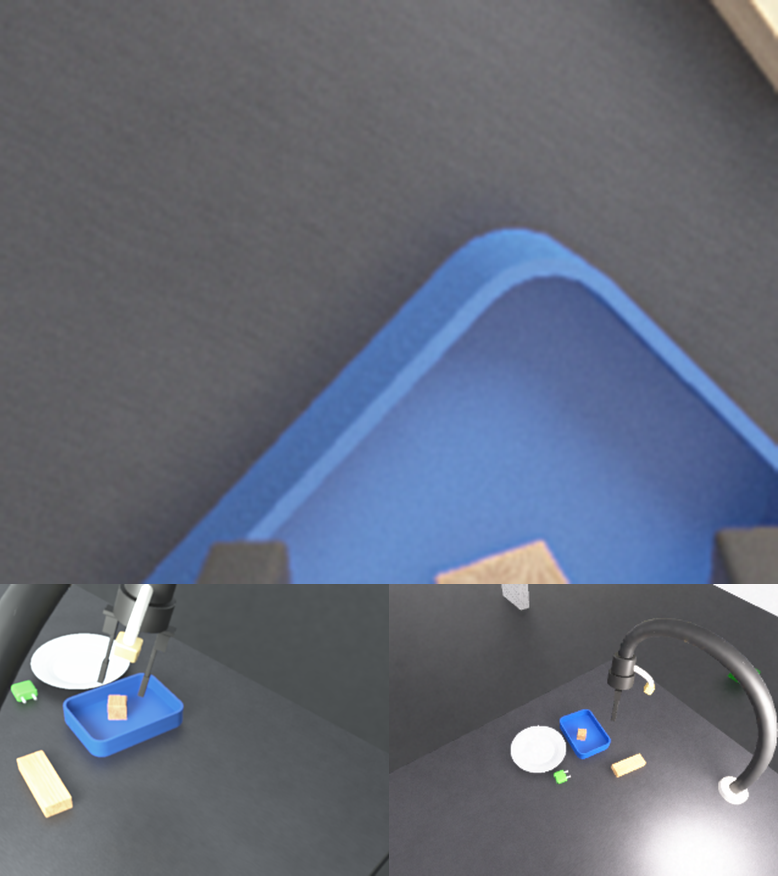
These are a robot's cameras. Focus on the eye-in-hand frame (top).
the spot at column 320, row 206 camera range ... 23.6 centimeters
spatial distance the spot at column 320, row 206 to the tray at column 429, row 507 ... 8.4 centimeters
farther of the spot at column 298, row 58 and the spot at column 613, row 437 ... the spot at column 613, row 437
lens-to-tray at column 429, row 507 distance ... 25.8 centimeters
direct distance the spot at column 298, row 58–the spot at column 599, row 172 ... 8.0 centimeters
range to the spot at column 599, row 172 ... 24.4 centimeters
